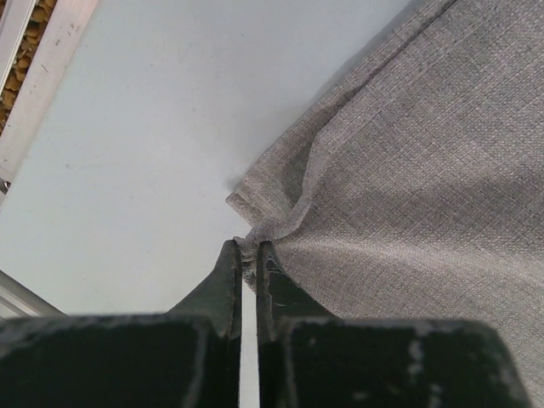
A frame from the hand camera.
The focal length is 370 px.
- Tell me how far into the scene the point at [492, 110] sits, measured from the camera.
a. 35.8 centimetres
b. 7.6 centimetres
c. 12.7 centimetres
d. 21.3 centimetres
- c
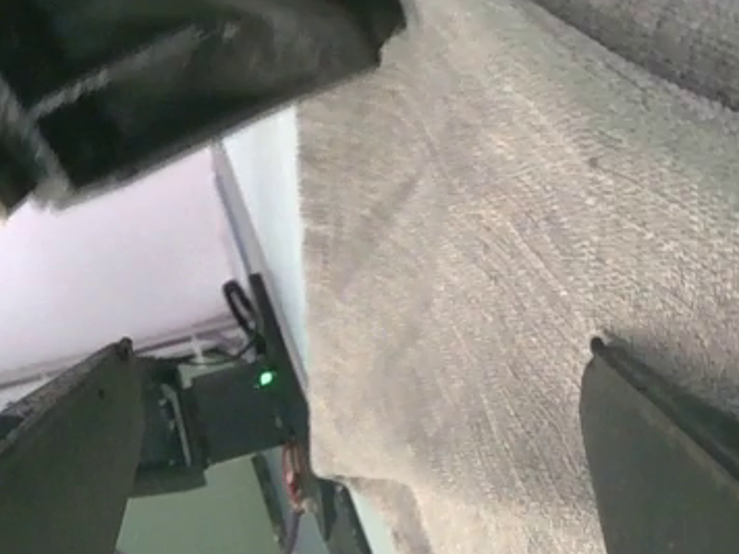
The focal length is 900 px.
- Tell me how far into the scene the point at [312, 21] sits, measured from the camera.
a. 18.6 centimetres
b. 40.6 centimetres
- a
